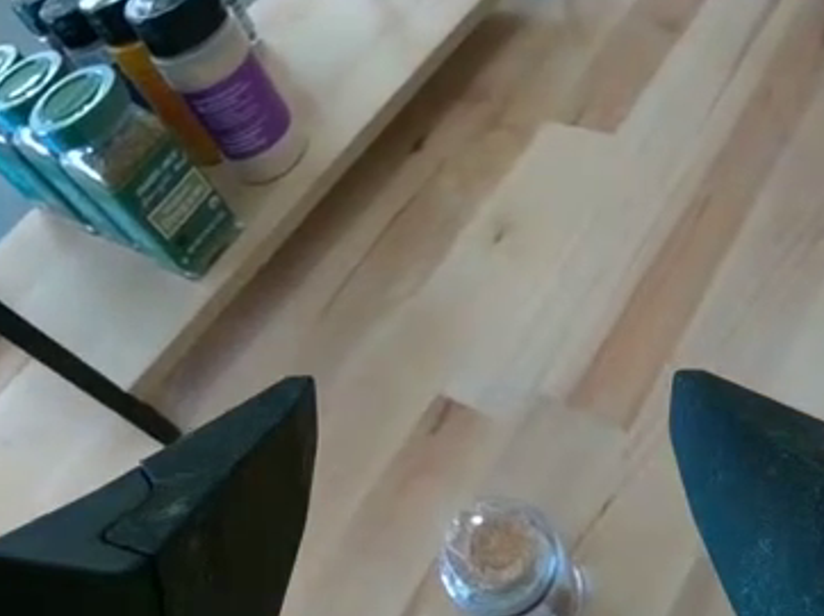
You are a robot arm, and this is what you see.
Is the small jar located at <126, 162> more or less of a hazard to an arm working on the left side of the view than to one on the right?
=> More.
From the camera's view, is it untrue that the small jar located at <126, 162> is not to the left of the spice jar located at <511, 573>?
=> Yes.
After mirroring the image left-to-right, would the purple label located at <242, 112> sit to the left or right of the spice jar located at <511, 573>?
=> Right.
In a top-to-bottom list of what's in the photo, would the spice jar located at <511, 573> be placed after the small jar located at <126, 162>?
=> Yes.
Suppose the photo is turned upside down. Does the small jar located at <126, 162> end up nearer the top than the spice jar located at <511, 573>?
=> No.
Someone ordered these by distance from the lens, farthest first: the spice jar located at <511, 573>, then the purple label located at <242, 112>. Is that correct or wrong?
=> Wrong.
